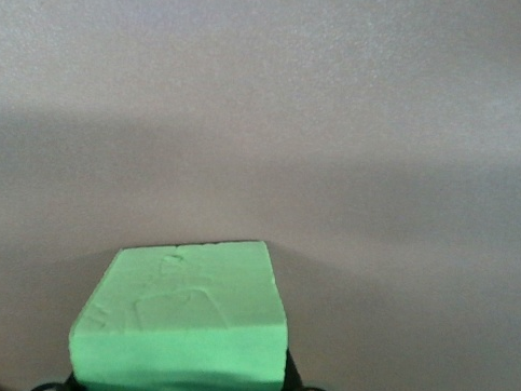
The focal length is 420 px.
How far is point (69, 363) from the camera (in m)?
0.183
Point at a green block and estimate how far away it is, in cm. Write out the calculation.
Position in the image: (177, 338)
Opposite edges: (71, 353), (285, 353)
Size in pixels = 285 - 71 = 214 px
Real size ≈ 5.9 cm
Depth = focal length × real size / size in pixels = 420 × 5.9 / 214 = 11.6 cm
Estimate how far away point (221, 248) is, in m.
0.161
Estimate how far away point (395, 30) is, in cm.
14.7
